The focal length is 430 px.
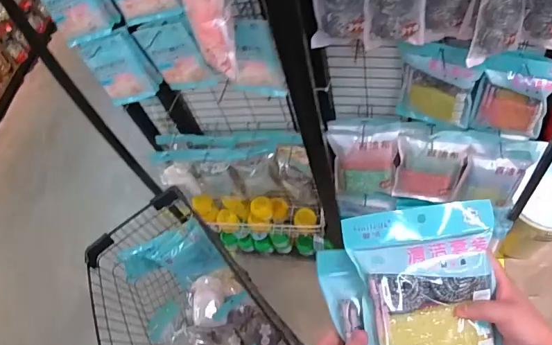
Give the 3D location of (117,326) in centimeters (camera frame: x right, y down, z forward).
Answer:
(-42.2, 37.4, 98.5)

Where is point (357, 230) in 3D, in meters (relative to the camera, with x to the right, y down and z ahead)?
(0.081, 0.058, 0.416)

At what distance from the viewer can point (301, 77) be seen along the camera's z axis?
703mm

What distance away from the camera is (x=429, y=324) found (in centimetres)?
38.7

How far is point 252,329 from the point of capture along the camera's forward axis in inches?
41.24

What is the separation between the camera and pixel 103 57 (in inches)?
30.90

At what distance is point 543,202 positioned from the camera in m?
1.235

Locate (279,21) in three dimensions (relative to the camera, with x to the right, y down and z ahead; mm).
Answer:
(-1, -222, 598)

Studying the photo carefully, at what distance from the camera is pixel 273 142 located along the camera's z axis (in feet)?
3.483

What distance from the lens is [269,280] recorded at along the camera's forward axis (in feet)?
5.300

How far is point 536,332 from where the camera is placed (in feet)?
1.133

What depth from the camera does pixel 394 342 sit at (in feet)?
1.293
